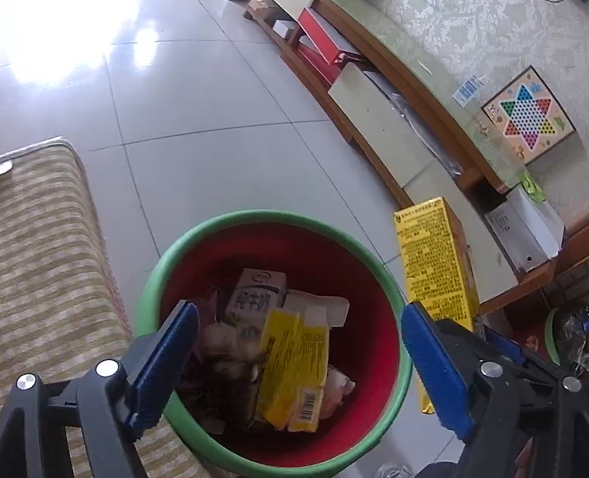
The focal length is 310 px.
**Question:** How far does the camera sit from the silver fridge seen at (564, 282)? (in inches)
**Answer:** No silver fridge in view, so I can't say.

**Question:** I'd like the distance from the camera to pixel (208, 134). (in inches)
**Answer:** 35.0 inches

**Question:** long wooden TV cabinet visible?
**Answer:** yes

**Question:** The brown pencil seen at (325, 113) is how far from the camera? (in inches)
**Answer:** I don't see the brown pencil anywhere in the frame.

